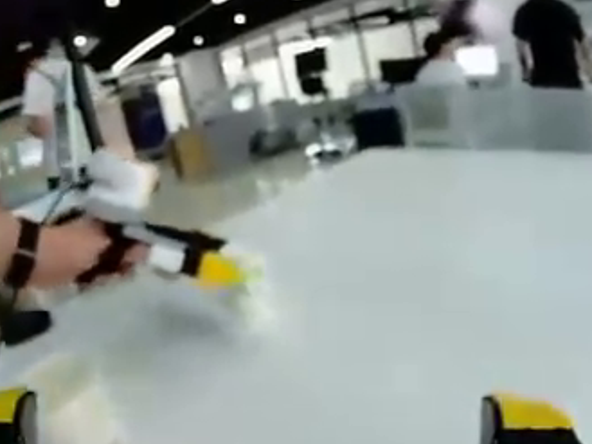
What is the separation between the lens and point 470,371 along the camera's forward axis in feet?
0.94

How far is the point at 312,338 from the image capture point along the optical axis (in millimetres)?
384

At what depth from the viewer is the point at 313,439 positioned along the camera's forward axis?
0.848 feet

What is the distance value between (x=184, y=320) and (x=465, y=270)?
0.36 meters

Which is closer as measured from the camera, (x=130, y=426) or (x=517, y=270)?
(x=130, y=426)

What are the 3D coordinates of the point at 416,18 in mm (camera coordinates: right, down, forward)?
(1849, -2993, 4898)

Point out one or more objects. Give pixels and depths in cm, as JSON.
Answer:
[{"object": "blurred cup", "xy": [249, 299], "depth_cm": 43.3}, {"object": "white table", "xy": [472, 297], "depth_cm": 38.7}]

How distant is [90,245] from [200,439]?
0.698 ft

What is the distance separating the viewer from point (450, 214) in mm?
612

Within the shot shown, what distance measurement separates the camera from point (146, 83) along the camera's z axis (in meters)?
5.00

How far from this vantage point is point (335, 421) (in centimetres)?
27.2

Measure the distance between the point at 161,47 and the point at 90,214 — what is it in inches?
217.72

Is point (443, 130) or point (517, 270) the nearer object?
point (517, 270)

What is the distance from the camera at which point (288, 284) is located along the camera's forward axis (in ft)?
1.65

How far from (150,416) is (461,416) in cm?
27.0

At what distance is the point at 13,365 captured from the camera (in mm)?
398

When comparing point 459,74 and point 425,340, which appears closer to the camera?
point 425,340

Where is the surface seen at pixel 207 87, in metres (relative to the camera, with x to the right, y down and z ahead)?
(-1.245, -1.972, 5.203)
